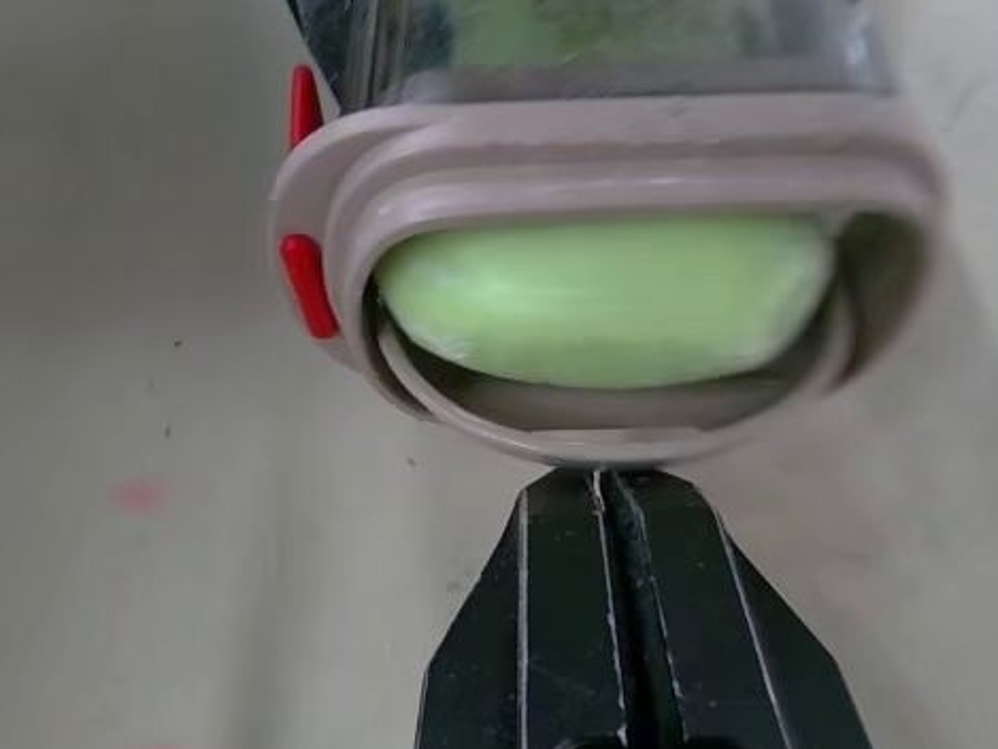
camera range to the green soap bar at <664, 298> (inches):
3
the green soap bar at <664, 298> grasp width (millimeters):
15
